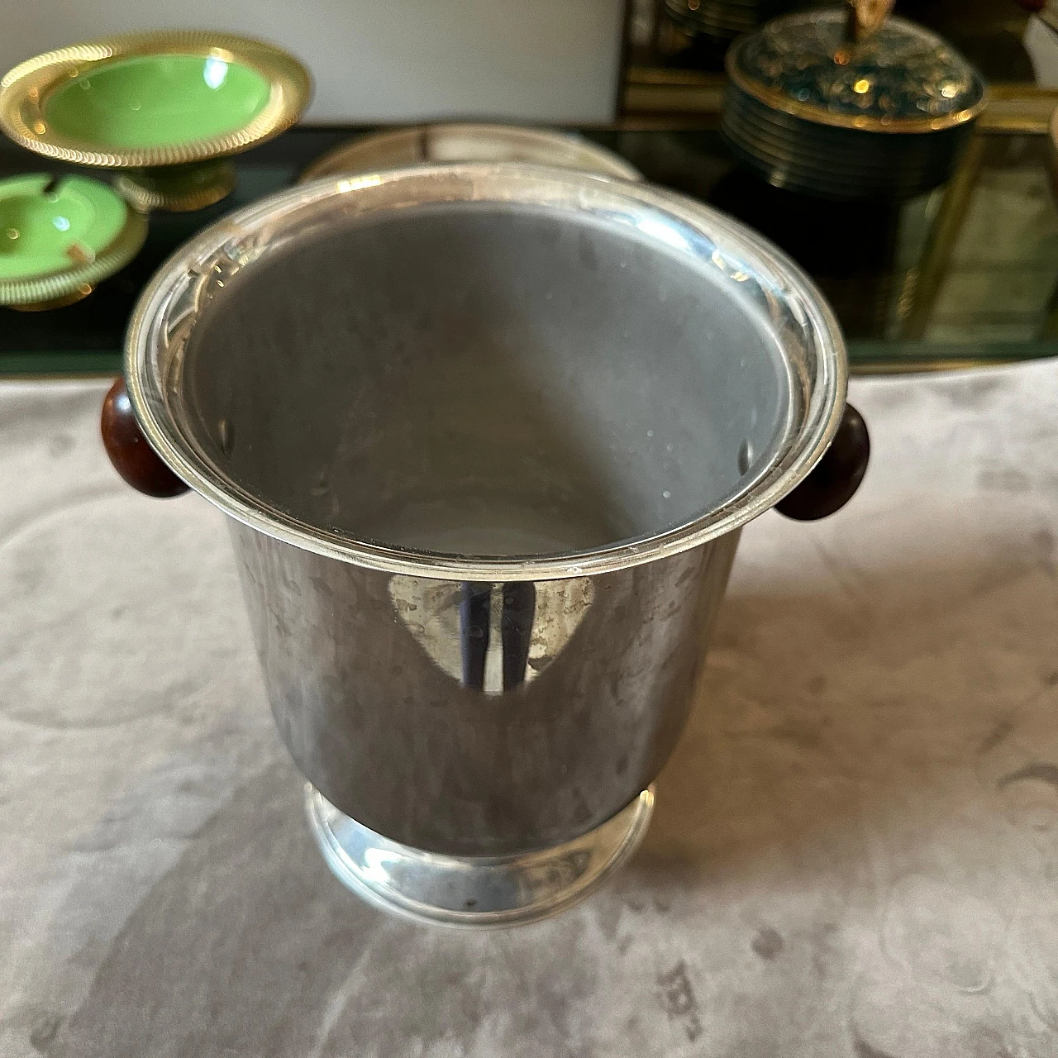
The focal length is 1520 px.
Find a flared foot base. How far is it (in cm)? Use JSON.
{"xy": [473, 876], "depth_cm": 52.3}
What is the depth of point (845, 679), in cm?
58.4
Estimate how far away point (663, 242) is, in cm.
49.0
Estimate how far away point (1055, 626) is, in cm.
60.2
